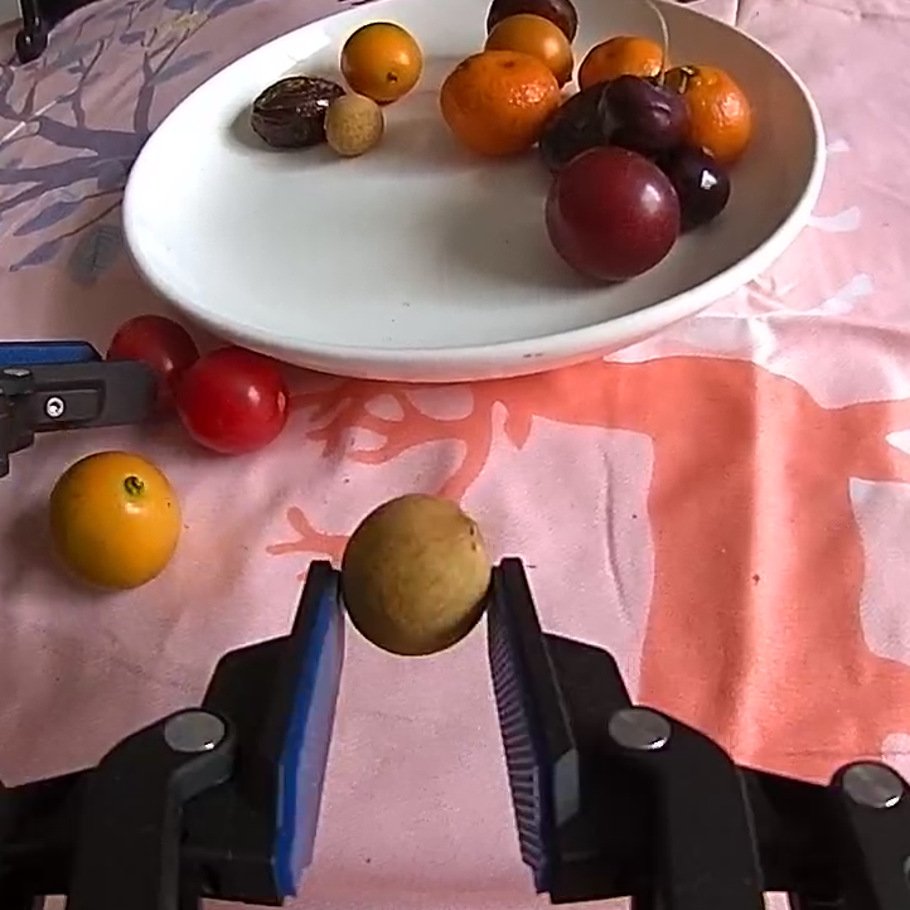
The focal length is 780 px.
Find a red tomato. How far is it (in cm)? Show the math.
Position in the image: (235, 392)
Opposite edges: (185, 425), (281, 377)
Size in pixels = √((281 − 185)² + (425 − 377)²) = 107 px
Real size ≈ 3.1 cm
Depth = focal length × real size / size in pixels = 780 × 3.1 / 107 = 22.6 cm
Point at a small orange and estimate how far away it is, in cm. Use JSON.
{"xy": [501, 97], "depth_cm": 26.6}
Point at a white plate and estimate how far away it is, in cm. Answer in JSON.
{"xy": [410, 261], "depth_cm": 25.6}
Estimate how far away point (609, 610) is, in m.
0.171
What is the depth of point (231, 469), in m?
0.218
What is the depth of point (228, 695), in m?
0.087
